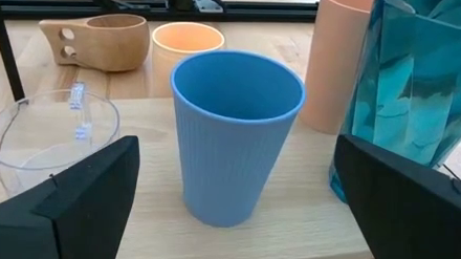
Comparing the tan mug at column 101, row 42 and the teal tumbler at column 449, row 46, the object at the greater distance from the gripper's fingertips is the tan mug.
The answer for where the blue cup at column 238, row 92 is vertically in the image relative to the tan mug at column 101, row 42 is down.
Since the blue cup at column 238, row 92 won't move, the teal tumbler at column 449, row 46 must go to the left in the image to meet it.
